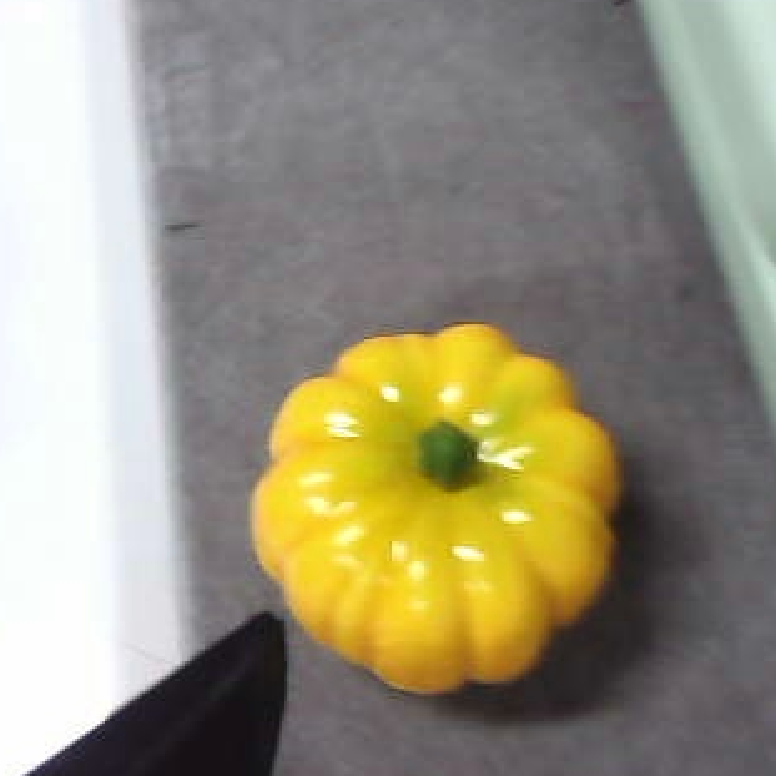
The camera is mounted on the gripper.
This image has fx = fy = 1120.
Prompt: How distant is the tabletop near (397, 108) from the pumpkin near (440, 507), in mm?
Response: 158

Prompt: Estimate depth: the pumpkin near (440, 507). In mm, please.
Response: 235

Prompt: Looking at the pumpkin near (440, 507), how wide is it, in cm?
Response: 7.6

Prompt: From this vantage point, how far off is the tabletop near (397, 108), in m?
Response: 0.345

